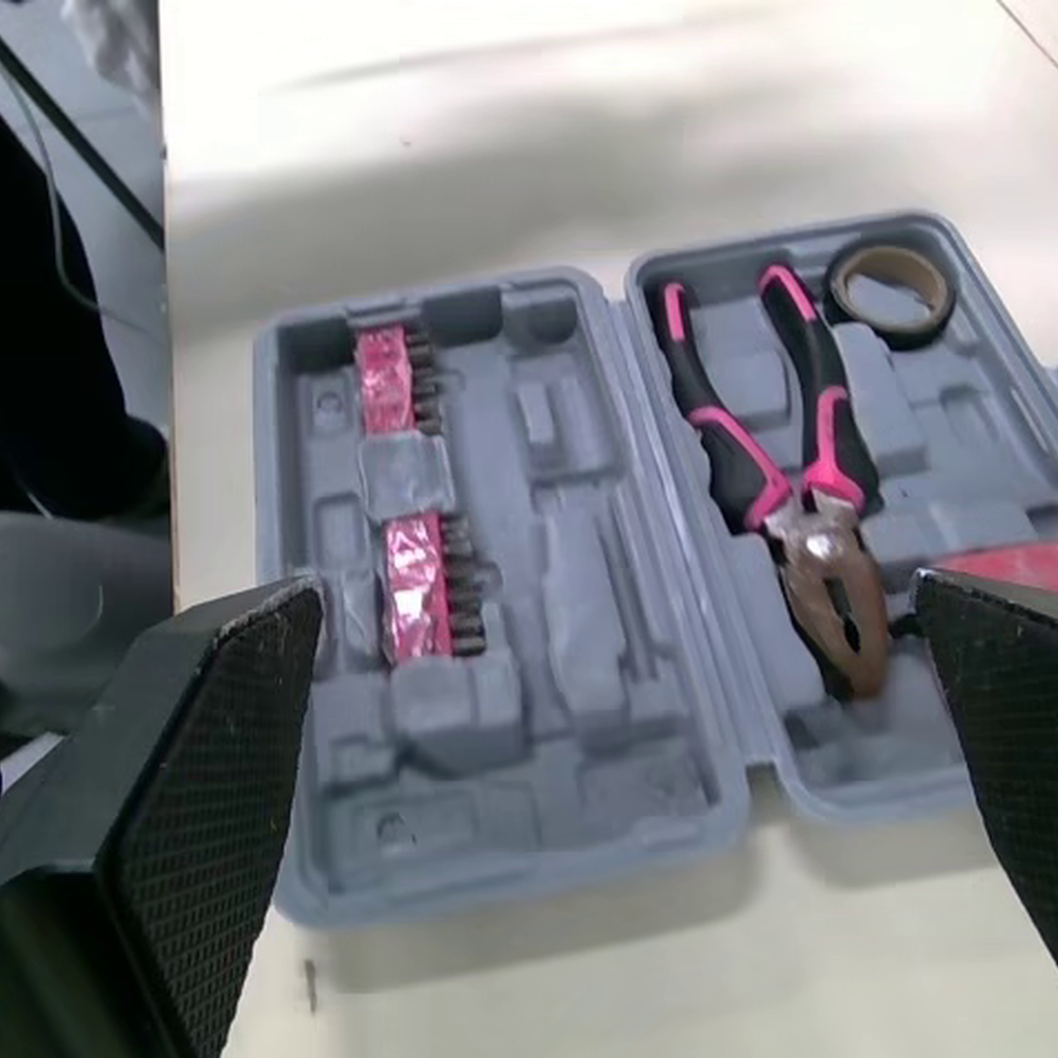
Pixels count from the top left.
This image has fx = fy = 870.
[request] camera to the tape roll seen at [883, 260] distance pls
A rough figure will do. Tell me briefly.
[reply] The z-distance from the camera to the tape roll seen at [883, 260] is 12 in.
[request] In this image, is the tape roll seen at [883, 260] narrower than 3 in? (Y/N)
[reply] Y
